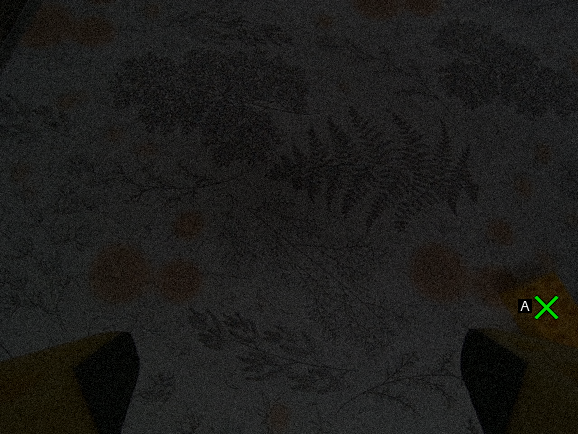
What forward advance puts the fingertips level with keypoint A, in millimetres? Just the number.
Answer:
104
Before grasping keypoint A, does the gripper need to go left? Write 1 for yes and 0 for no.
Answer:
0
